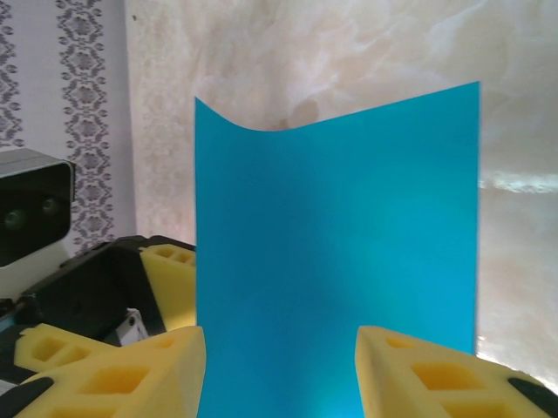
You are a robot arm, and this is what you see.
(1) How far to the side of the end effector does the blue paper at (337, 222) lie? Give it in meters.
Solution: right by 0.032
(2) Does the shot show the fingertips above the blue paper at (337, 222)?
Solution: no
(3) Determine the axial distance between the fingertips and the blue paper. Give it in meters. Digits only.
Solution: 0.098
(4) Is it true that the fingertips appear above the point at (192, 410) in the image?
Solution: yes
